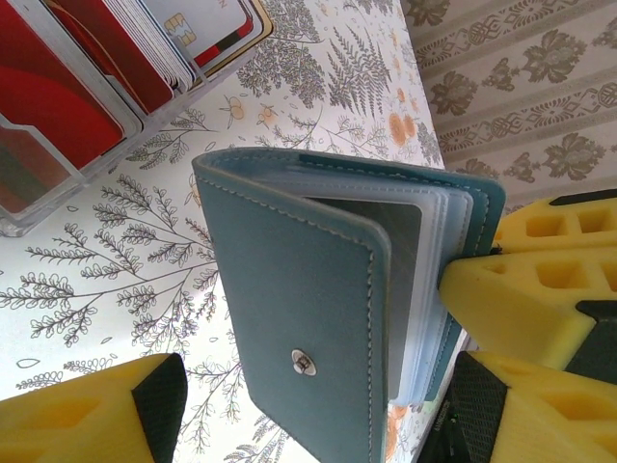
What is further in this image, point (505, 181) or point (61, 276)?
point (505, 181)

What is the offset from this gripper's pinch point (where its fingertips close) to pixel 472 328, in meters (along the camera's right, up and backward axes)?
(0.044, 0.007, -0.013)

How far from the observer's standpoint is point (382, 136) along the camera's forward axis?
0.417 m

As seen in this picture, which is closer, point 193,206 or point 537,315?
point 537,315

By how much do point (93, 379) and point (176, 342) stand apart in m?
0.125

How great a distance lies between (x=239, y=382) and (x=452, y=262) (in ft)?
0.531

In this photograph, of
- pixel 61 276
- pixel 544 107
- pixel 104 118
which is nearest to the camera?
pixel 104 118

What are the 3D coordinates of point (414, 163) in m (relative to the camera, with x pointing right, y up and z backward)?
(0.129, 0.087, -0.475)

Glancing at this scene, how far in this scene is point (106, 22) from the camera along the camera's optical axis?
0.391 ft

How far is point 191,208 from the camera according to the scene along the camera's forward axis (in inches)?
8.37

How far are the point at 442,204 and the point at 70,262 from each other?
0.154 meters

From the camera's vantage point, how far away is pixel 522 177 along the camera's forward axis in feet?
1.878

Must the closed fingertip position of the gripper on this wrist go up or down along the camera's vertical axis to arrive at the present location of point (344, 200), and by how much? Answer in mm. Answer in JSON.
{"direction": "up", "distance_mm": 43}

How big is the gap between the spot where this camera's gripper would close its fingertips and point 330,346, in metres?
0.007

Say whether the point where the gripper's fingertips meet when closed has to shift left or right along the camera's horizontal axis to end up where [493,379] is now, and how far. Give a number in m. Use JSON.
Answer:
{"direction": "right", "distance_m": 0.034}

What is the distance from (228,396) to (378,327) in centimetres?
16.2

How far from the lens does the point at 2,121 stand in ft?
0.387

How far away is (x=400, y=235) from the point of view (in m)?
0.103

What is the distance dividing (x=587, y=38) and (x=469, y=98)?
0.156 m

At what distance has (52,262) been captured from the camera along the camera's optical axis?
0.156 m

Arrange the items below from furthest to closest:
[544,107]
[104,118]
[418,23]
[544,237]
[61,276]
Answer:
1. [418,23]
2. [544,107]
3. [61,276]
4. [104,118]
5. [544,237]

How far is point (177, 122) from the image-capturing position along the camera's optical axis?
213mm

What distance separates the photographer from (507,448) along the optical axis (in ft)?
0.223

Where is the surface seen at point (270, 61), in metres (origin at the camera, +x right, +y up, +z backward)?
(-0.032, 0.130, -0.285)

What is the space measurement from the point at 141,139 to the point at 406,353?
0.126 meters

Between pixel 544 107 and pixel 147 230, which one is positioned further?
pixel 544 107

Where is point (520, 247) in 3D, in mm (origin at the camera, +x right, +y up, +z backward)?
(58, -4, -104)
